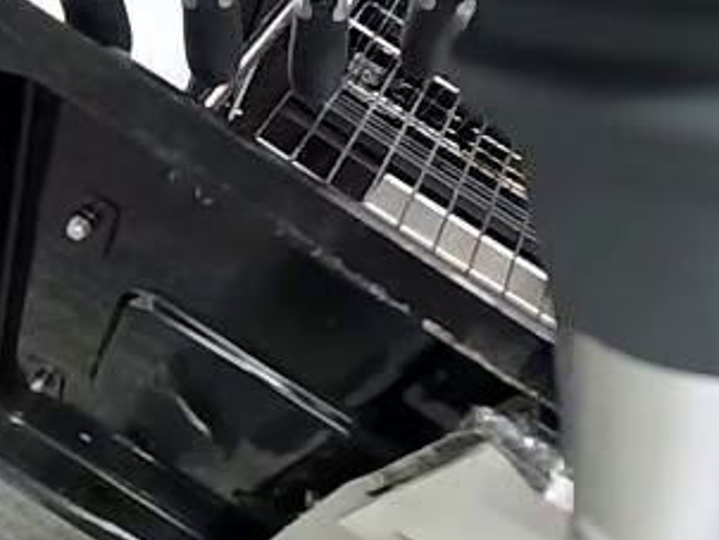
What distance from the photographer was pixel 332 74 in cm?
18.7

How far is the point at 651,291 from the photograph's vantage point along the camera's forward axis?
5.8 cm

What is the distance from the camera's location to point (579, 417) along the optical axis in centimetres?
7.3

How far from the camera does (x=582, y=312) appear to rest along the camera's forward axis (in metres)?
0.065

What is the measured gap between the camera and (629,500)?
71 mm

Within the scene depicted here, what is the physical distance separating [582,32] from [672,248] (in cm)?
1.7

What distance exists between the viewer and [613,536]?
7.5cm

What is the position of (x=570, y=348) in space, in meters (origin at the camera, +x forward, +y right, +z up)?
(0.070, 0.019, -0.007)

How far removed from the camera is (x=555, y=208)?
0.061 meters

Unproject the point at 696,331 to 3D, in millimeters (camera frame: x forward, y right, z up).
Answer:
(58, 25, -5)

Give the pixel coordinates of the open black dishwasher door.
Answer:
(141, 329)

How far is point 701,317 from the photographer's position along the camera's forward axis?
0.057 metres
